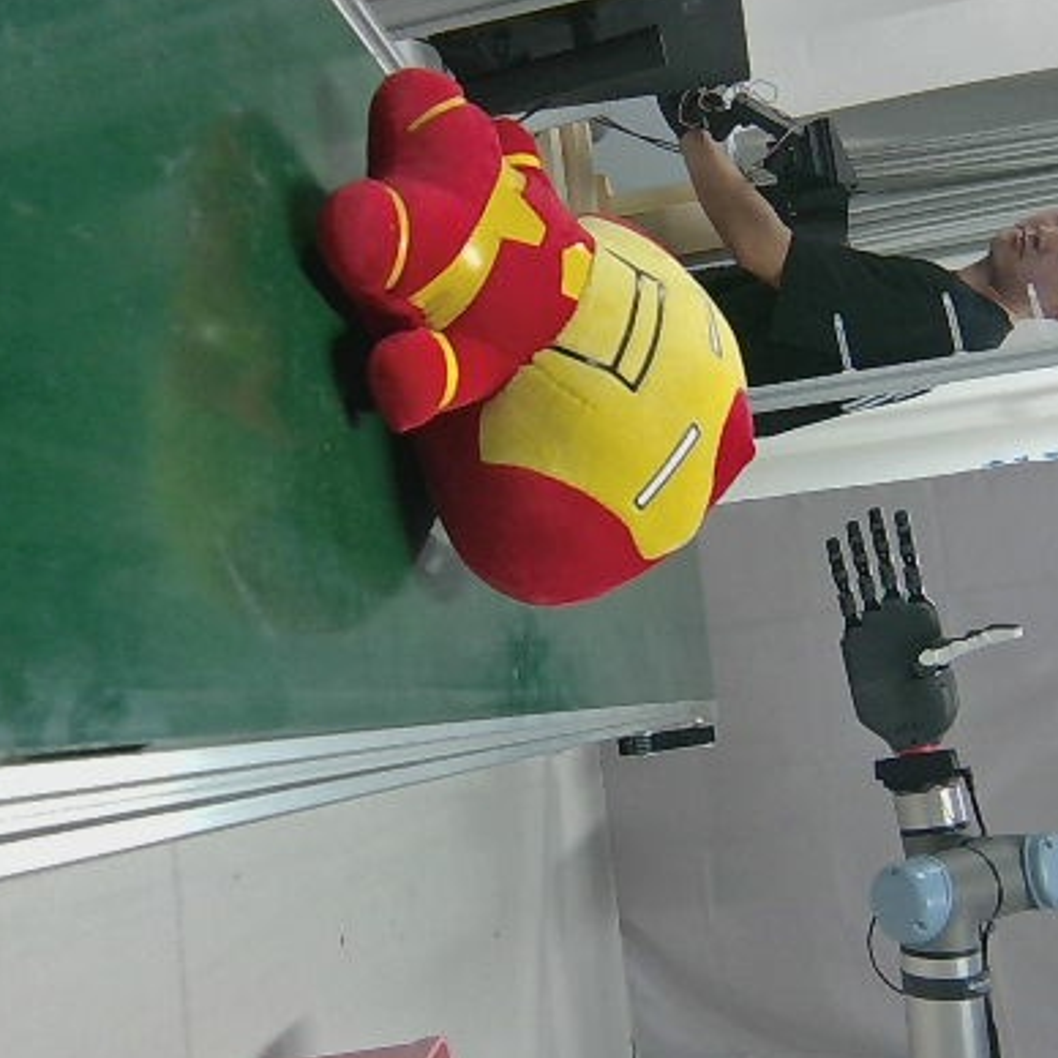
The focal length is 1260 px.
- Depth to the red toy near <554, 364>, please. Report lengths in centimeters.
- about 42.5 centimeters
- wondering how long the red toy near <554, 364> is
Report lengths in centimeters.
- about 19.5 centimeters
